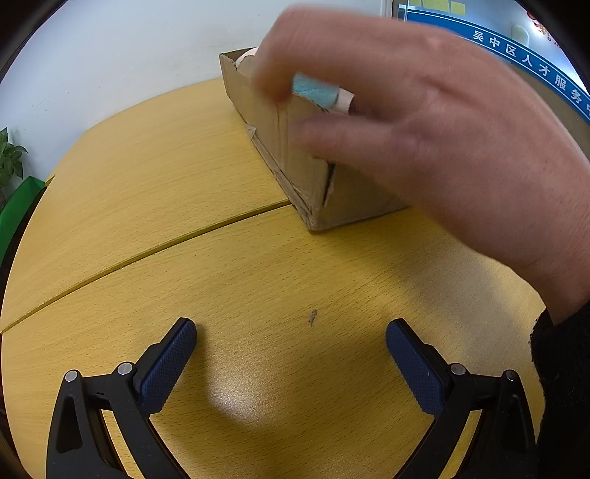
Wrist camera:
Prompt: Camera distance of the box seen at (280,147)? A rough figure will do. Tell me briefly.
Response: 15 centimetres or so.

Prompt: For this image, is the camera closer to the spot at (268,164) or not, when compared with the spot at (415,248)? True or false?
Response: False.

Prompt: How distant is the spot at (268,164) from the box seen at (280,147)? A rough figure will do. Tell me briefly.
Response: Looks like 5 centimetres.

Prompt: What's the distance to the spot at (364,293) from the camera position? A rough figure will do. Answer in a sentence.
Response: It's about 13 centimetres away.

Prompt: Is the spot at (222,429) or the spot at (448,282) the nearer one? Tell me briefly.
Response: The spot at (222,429), it seems.

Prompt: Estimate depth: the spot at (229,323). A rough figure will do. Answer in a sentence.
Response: Its depth is about 12 centimetres.

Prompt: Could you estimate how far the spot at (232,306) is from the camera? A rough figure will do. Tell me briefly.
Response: Somewhere near 13 centimetres.

